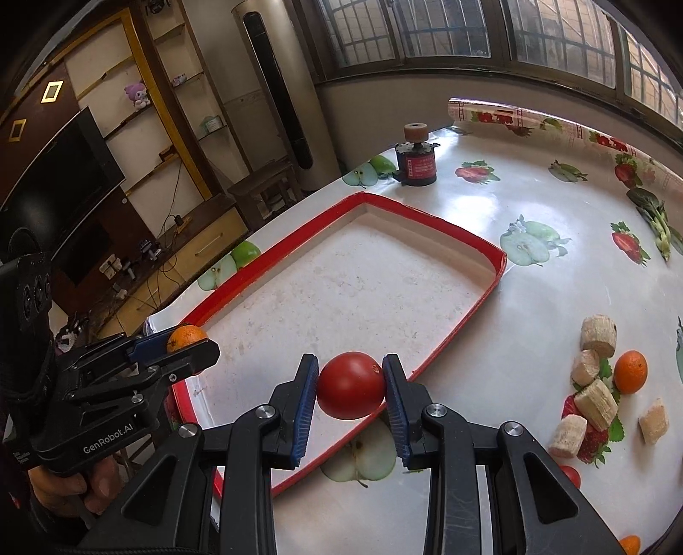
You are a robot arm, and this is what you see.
Check if the spot at pixel (151, 326) is closer to camera than the smooth red tomato @ (351, 385). Reply YES or NO. NO
Which of the two, the spot at pixel (150, 290) or the spot at pixel (407, 220), is further from the camera? the spot at pixel (150, 290)
Please tell me whether the spot at pixel (269, 91) or the spot at pixel (369, 375) is farther from the camera. the spot at pixel (269, 91)
Find the depth of the spot at pixel (564, 280). 19.7 centimeters
